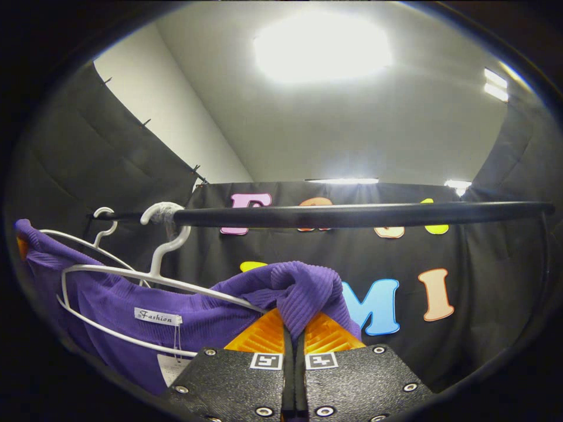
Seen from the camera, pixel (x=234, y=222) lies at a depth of 14.6 centimeters.
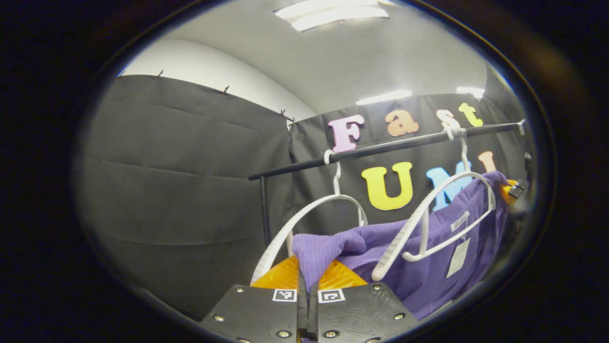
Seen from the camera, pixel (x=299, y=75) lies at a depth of 194.1 centimeters.
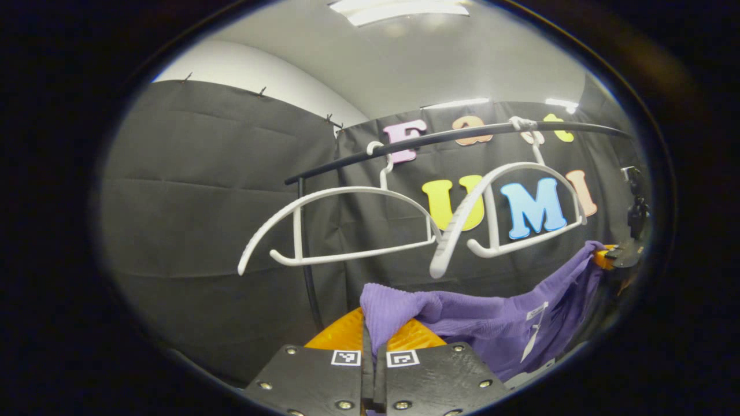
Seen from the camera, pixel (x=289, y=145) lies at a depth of 99.3 centimeters.
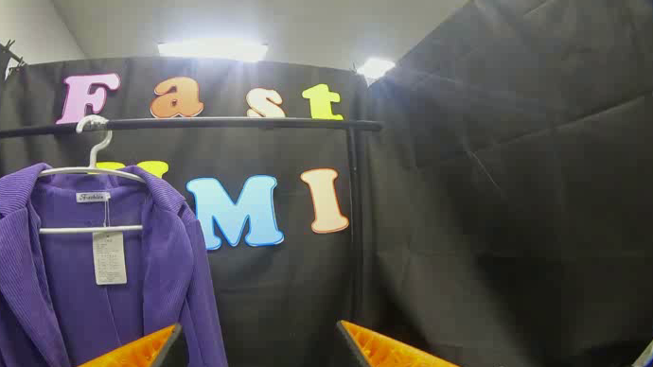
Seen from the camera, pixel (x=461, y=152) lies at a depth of 92.2 centimeters.
